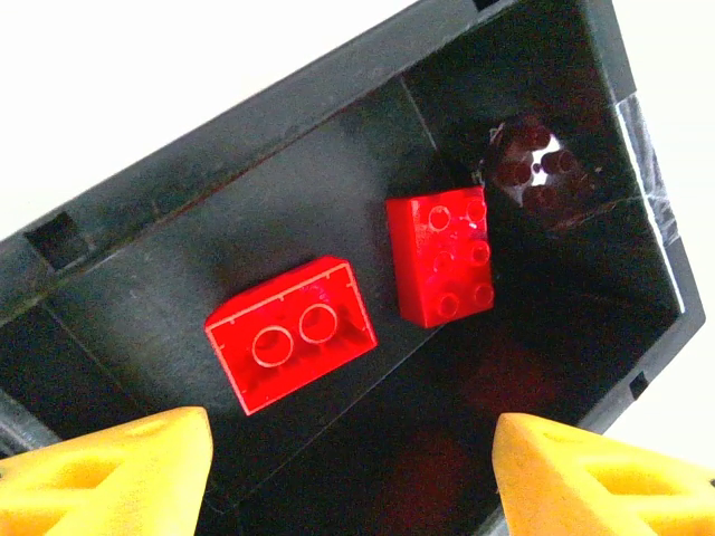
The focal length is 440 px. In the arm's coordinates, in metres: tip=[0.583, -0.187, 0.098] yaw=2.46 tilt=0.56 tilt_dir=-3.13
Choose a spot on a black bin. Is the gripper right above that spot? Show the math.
Black bin: pixel (113, 281)
Where the gripper would land: (281, 362)
Offset right in the image ≈ -0.048 m
Offset up in the image ≈ 0.026 m
Image right, in the arm's axes = (cos(yaw), sin(yaw)) = (cos(2.46), sin(2.46)) = (-0.777, 0.630)
Image up, in the arm's axes = (-sin(yaw), cos(yaw)) = (-0.630, -0.777)
Move = offset right × image right + offset up × image up = -0.048 × (-0.777, 0.630) + 0.026 × (-0.630, -0.777) = (0.021, -0.050) m
Target = tip + move = (0.583, -0.187) + (0.021, -0.050) = (0.604, -0.237) m
Distance to move = √(0.021² + (-0.050)²) = 0.054 m
Lined up (within 0.02 m)? 0.054 ≥ 0.02, so no
